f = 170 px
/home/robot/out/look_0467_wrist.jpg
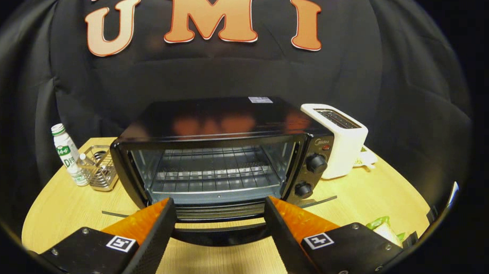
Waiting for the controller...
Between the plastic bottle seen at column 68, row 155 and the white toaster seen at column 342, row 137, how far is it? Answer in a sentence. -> That's roughly 61.9 cm.
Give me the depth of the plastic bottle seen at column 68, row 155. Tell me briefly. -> About 23.6 cm from the camera.
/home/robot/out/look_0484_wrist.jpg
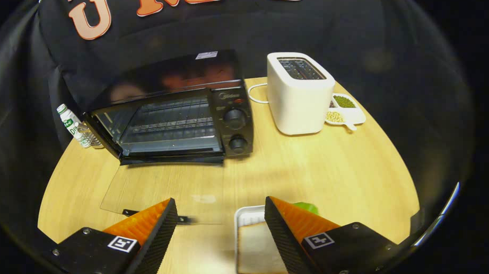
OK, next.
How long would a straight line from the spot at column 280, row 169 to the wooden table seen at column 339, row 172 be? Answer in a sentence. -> The distance is about 13.5 cm.
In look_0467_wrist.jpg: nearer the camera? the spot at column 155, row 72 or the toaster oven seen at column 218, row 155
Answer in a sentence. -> The toaster oven seen at column 218, row 155 is the nearer one.
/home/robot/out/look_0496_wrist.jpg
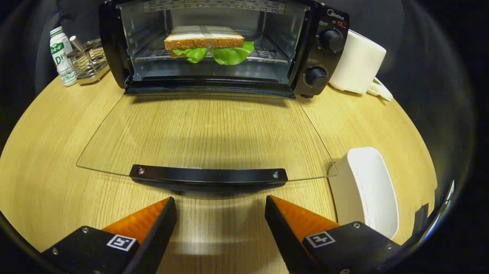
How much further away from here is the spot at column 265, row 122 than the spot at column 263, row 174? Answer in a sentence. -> The gap is 10.6 cm.
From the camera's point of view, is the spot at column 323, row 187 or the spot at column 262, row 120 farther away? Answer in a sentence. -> It's the spot at column 262, row 120.
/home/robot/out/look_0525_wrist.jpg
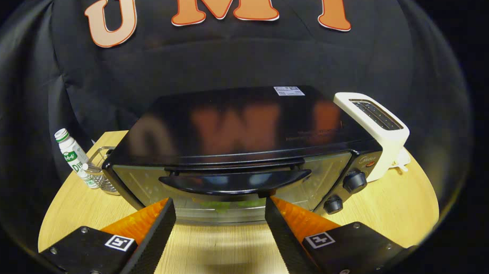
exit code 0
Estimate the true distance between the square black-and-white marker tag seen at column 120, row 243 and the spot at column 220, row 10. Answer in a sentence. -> My estimate is 61.9 cm.
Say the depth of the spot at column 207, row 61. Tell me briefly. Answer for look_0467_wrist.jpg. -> Looks like 57.0 cm.
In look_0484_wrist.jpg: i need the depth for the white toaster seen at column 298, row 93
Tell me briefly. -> Roughly 32.4 cm.
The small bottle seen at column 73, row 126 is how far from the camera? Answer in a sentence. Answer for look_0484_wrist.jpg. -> It's about 34.1 cm away.
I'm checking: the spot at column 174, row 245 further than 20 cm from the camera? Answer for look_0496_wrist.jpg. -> No
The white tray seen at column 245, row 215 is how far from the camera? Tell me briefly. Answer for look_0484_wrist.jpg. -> About 25.6 cm.
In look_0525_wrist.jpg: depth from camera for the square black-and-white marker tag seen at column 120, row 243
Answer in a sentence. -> The depth is 5.4 cm.
